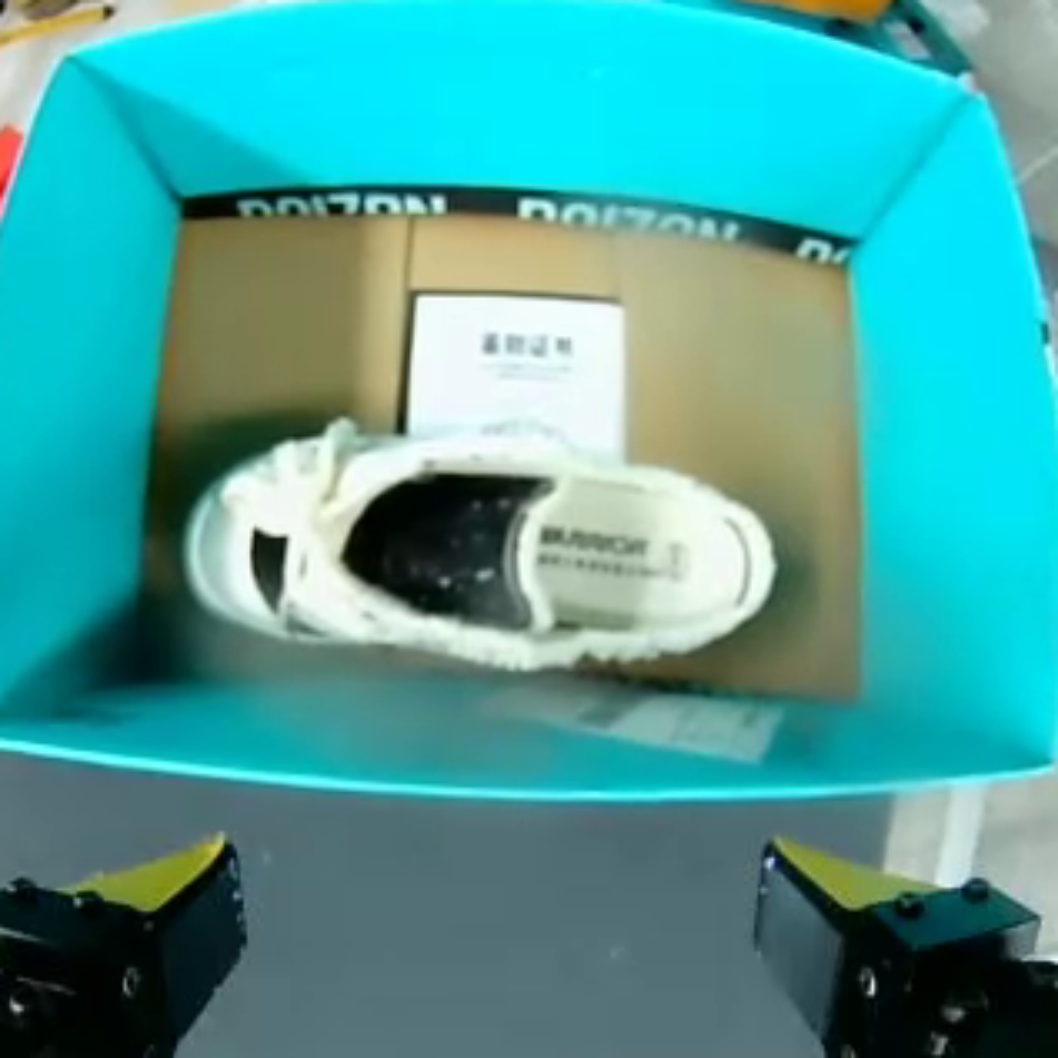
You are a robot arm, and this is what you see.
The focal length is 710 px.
If the teal box at <181, 115> were knocked straight sideways toward the closer of the photo's left and right edges, which edge would it head for, right or left?

left

If the teal box at <181, 115> were pushed sideways toward the image's nearest edge, would it go left or right?

left

